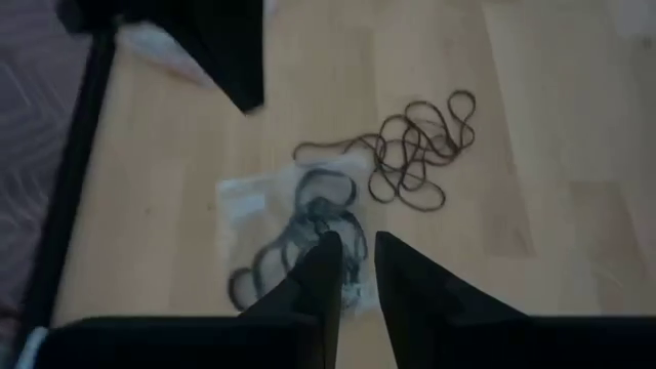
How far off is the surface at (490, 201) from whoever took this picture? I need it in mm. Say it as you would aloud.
three hundred thirteen millimetres
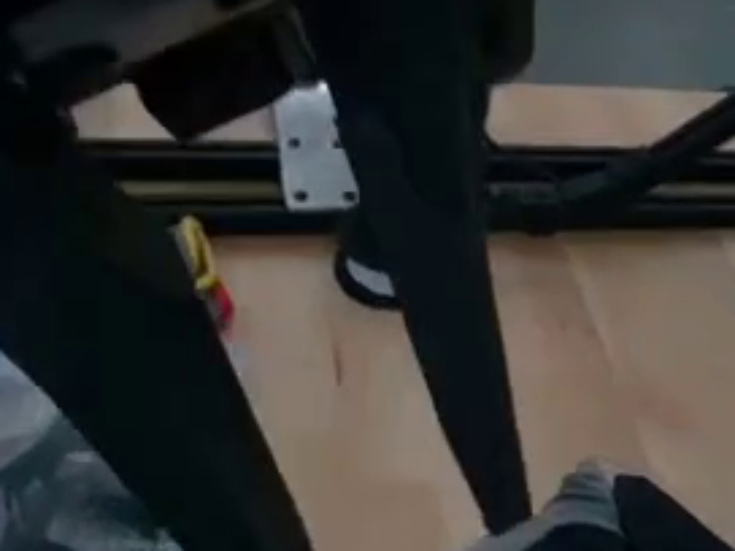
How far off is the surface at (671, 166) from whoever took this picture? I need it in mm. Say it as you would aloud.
six hundred one millimetres
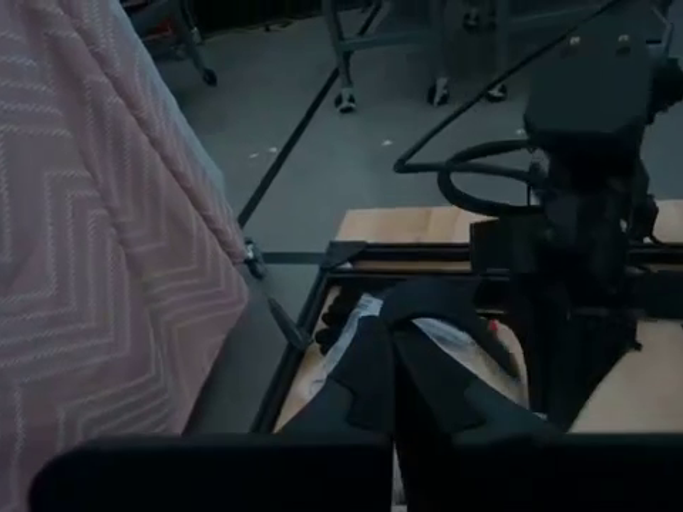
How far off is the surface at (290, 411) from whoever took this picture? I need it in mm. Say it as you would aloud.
five hundred fifty-three millimetres
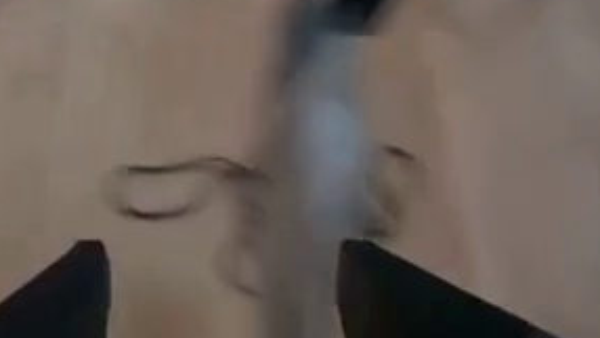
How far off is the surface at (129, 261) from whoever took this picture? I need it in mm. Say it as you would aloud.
three hundred forty-two millimetres
